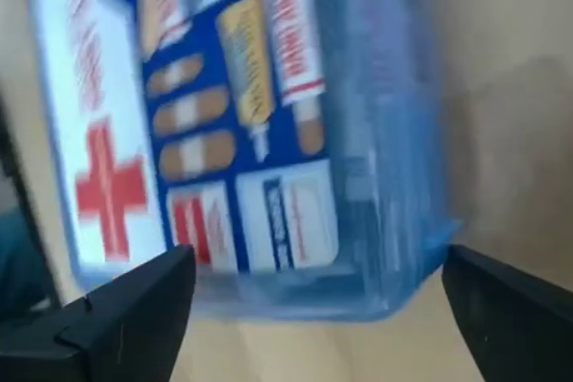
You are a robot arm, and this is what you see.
- how far left right up down to get on the box near (242, 137)
Measure in cm. Round it. Positive means right and down.
= [-2, -4]
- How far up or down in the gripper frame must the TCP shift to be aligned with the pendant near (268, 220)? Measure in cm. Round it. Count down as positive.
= Not found.
